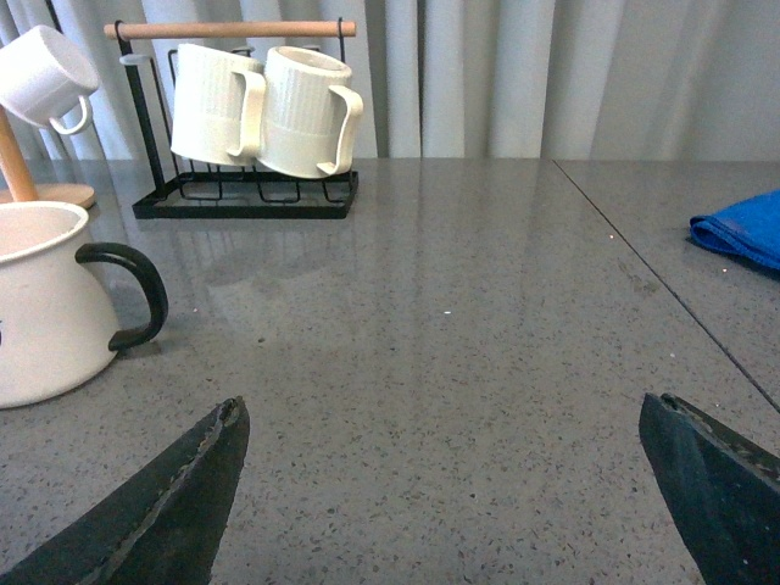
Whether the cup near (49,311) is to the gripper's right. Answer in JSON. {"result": false}
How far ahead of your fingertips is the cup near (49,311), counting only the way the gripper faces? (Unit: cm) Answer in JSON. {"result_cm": 12.9}
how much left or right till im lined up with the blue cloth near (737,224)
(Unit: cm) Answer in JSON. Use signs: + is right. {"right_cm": 28.3}
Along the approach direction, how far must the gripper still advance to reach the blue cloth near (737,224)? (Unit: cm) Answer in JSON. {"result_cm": 30.6}
